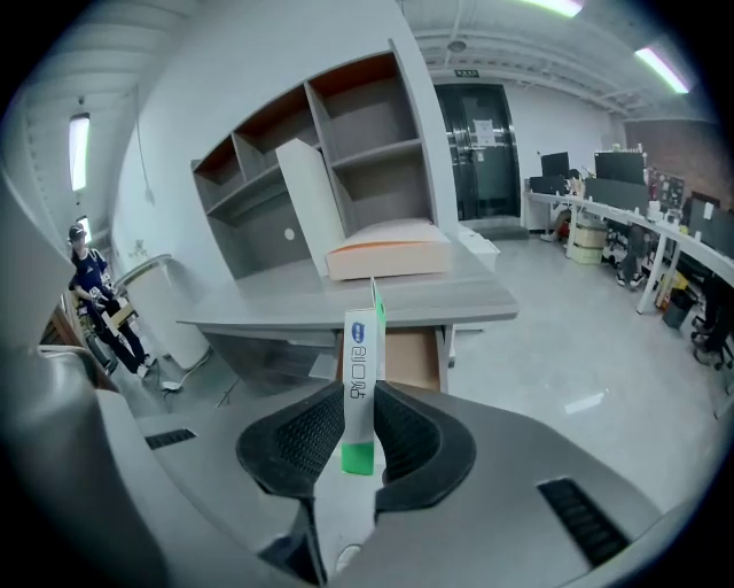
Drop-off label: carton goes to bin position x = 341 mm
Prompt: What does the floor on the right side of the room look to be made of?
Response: It looks like a smooth, glossy hard surface, possibly coated or polished concrete.

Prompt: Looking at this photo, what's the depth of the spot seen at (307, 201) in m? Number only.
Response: 0.354

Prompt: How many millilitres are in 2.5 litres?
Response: 2500 mL

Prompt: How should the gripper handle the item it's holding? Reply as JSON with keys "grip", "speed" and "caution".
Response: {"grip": "light, just enough to stop slipping", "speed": "slow", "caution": "avoid crushing the thin sides or bumping the desk edge"}

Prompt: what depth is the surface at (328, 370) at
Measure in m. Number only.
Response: 0.715

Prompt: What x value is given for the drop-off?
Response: 341 mm

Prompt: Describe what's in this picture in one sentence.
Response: A fisheye view of an office-like room shows a gripper holding a slim carton in front of a desk with an open drawer and shelves, with a person on the left and workstations on the right.

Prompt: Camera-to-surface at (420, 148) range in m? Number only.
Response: 0.360

